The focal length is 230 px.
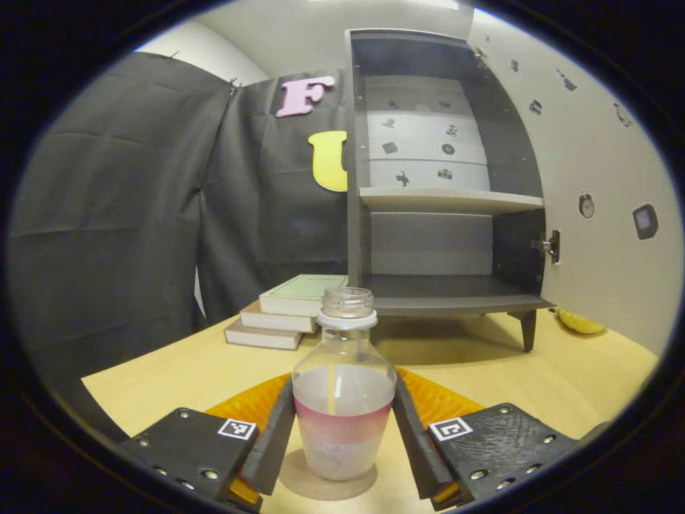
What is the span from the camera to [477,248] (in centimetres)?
56.9

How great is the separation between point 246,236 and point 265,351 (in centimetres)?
58.1

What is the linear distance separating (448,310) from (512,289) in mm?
209

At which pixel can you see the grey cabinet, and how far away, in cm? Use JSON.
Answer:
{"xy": [438, 178], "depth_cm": 58.4}

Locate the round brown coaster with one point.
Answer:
(306, 484)

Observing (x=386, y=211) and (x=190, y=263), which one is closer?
(x=386, y=211)

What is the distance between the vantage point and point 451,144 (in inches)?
22.20

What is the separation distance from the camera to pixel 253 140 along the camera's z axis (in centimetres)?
85.5

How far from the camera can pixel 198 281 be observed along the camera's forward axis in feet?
2.791

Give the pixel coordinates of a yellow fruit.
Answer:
(577,323)

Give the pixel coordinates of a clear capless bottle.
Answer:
(343, 389)

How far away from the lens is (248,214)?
2.781 feet

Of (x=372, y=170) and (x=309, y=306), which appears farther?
(x=372, y=170)

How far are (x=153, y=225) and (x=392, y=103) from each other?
975mm

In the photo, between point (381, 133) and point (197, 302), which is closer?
point (381, 133)

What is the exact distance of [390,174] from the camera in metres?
0.613

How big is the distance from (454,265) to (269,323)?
51.0cm

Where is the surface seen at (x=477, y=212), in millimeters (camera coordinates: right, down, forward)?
(339, -130, 494)

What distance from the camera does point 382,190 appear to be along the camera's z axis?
0.345 meters

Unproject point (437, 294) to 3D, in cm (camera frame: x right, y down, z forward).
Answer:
(18.2, 8.1, 40.3)

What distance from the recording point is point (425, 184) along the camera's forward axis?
1.953ft
